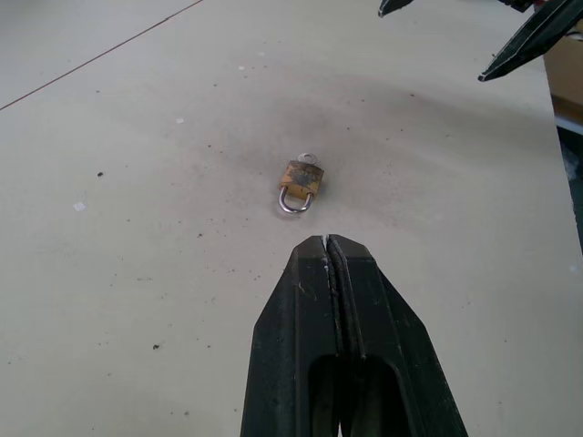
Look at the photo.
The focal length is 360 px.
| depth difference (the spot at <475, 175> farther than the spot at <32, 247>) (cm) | 9.4 |
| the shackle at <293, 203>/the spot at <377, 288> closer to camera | spot at <377, 288> |
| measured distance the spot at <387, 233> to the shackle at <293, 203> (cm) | 5.9 |
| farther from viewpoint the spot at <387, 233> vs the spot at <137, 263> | spot at <387, 233> |
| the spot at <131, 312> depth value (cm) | 15.8 |
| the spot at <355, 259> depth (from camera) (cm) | 7.7 |
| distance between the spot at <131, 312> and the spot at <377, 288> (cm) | 12.7 |
